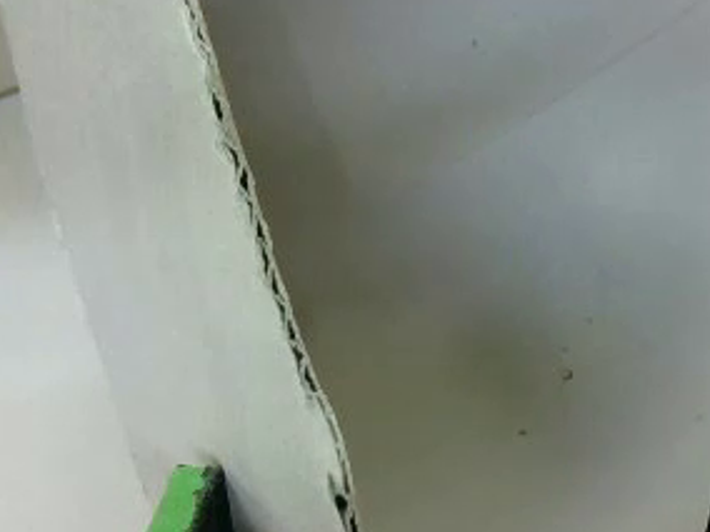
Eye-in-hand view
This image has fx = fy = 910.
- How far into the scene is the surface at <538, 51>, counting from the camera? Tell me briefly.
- 30.3 cm.
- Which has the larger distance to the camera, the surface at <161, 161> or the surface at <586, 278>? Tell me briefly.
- Probably the surface at <586, 278>.
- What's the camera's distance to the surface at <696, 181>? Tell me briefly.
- 30.4 cm from the camera.
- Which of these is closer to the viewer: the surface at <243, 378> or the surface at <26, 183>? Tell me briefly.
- The surface at <243, 378> is the nearer one.
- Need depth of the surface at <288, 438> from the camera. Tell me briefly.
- 11.5 cm.
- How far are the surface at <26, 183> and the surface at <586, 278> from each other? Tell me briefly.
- Close to 20.4 cm.
